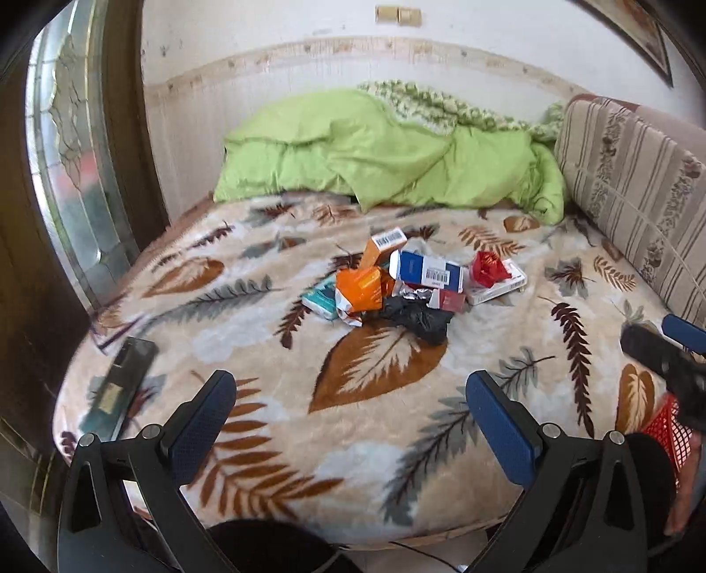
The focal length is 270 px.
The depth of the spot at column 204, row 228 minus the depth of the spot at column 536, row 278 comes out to 215 millimeters.
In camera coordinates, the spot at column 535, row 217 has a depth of 642 millimeters.
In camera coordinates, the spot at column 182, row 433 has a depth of 64 millimeters.
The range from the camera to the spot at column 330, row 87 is 784 millimeters.
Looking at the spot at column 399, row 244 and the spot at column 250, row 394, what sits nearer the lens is the spot at column 250, row 394.
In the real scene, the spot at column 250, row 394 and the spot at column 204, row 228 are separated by 522 millimeters, point to point.
